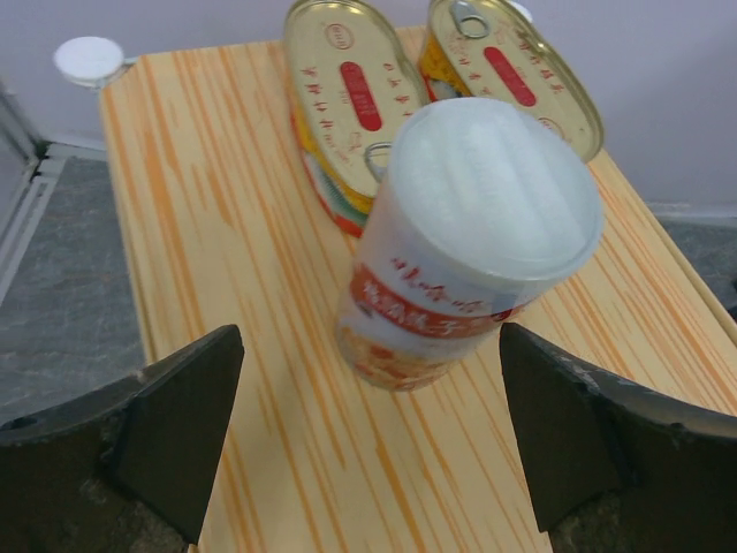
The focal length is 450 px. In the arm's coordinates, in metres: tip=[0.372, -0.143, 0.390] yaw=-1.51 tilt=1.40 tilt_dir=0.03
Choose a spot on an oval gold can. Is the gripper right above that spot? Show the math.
Oval gold can: pixel (485, 51)
Spot straight below the gripper: (347, 391)
Offset right in the image ~ 0.077 m
Offset up in the image ~ 0.200 m
Image right, in the arm's axes = (cos(yaw), sin(yaw)) = (cos(-1.51), sin(-1.51)) = (0.061, -0.998)
Image up, in the arm's axes = (-sin(yaw), cos(yaw)) = (0.998, 0.061)
Move = offset right * image right + offset up * image up = 0.077 * (0.061, -0.998) + 0.200 * (0.998, 0.061) = (0.204, -0.065) m
Target = tip + move = (0.372, -0.143) + (0.204, -0.065) = (0.576, -0.208) m
Distance to move = sqrt(0.204**2 + (-0.065)**2) = 0.214 m
Lined up (within 0.02 m)? 0.214 >= 0.02, so no
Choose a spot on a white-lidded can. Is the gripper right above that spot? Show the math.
White-lidded can: pixel (487, 216)
Spot straight below the gripper: (347, 391)
Offset right in the image ~ 0.026 m
Offset up in the image ~ 0.015 m
Image right, in the arm's axes = (cos(yaw), sin(yaw)) = (cos(-1.51), sin(-1.51)) = (0.061, -0.998)
Image up, in the arm's axes = (-sin(yaw), cos(yaw)) = (0.998, 0.061)
Move = offset right * image right + offset up * image up = 0.026 * (0.061, -0.998) + 0.015 * (0.998, 0.061) = (0.017, -0.025) m
Target = tip + move = (0.372, -0.143) + (0.017, -0.025) = (0.389, -0.168) m
Distance to move = sqrt(0.017**2 + (-0.025)**2) = 0.030 m
Lined up (within 0.02 m)? 0.030 >= 0.02, so no
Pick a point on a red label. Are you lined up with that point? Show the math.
Red label: pixel (366, 112)
Spot straight below the gripper: (347, 391)
Offset right in the image ~ 0.003 m
Offset up in the image ~ 0.137 m
Image right, in the arm's axes = (cos(yaw), sin(yaw)) = (cos(-1.51), sin(-1.51)) = (0.061, -0.998)
Image up, in the arm's axes = (-sin(yaw), cos(yaw)) = (0.998, 0.061)
Move = offset right * image right + offset up * image up = 0.003 * (0.061, -0.998) + 0.137 * (0.998, 0.061) = (0.137, 0.005) m
Target = tip + move = (0.372, -0.143) + (0.137, 0.005) = (0.509, -0.138) m
Distance to move = sqrt(0.137**2 + 0.005**2) = 0.137 m
Lined up (within 0.02 m)? 0.137 >= 0.02, so no
